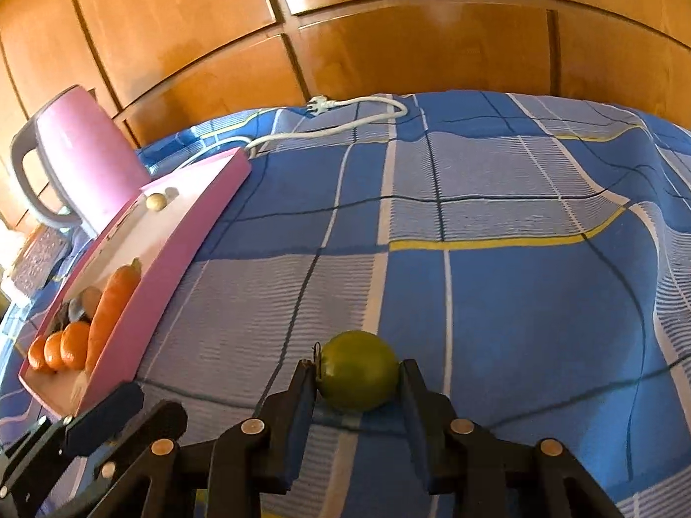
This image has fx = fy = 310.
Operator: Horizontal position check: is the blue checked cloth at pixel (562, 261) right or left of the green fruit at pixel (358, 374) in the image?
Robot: Right
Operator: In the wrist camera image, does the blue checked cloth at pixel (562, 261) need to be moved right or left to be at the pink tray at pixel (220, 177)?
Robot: Left
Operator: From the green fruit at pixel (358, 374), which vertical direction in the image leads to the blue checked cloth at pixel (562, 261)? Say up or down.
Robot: Up
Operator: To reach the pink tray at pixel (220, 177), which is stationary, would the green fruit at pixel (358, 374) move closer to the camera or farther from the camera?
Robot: Farther
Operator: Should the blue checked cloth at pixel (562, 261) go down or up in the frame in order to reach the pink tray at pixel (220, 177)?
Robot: Up
